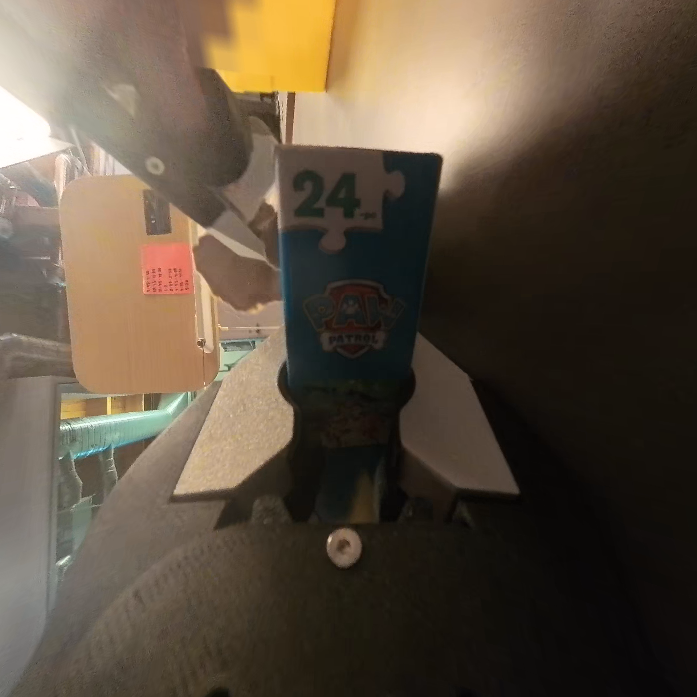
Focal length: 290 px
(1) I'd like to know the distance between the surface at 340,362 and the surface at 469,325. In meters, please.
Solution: approximately 0.048 meters
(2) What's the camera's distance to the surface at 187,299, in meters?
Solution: approximately 0.460 meters
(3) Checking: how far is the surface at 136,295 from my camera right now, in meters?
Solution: approximately 0.463 meters
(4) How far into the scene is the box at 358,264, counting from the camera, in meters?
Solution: approximately 0.073 meters
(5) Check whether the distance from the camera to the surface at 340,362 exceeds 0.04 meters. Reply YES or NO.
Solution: YES
